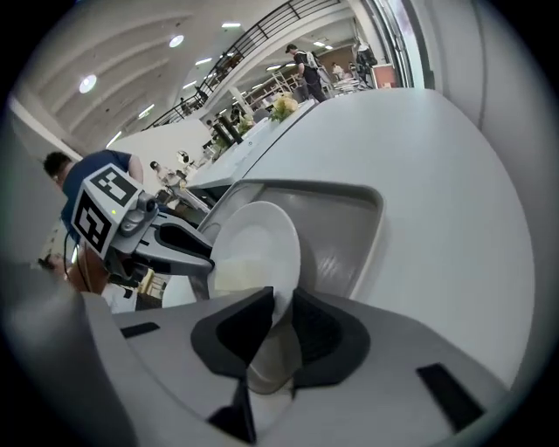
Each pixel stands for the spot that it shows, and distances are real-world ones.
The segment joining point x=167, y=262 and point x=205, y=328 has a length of 13 centimetres.
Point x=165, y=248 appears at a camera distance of 14 centimetres.
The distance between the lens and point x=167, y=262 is 13 centimetres.
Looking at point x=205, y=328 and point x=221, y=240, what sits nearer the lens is point x=205, y=328.
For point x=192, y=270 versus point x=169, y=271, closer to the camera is point x=169, y=271.
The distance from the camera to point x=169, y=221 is 17 centimetres.
